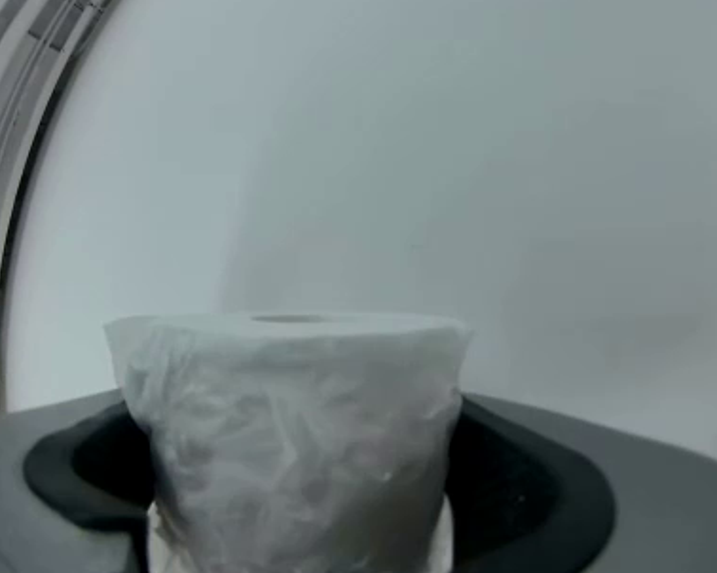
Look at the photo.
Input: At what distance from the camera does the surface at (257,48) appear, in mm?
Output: 298mm
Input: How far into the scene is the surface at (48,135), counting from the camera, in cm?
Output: 70.1cm
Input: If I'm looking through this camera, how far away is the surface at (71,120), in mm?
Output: 578mm
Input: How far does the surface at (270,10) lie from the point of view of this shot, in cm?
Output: 30.0cm
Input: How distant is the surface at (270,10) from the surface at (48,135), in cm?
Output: 132.2cm
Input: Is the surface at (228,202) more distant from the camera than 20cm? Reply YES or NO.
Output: YES
